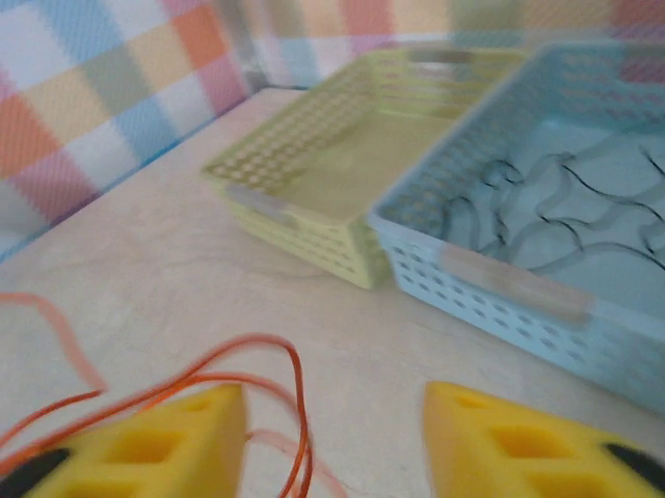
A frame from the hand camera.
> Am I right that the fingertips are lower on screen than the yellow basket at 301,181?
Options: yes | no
yes
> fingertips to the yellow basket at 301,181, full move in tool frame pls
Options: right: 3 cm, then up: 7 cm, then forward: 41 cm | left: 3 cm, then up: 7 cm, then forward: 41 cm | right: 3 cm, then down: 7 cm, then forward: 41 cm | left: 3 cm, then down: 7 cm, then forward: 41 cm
left: 3 cm, then down: 7 cm, then forward: 41 cm
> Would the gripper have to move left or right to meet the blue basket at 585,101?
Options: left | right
right
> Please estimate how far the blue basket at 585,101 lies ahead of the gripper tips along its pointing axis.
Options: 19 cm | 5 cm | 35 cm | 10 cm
35 cm
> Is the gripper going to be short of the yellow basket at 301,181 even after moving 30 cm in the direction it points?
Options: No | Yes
Yes
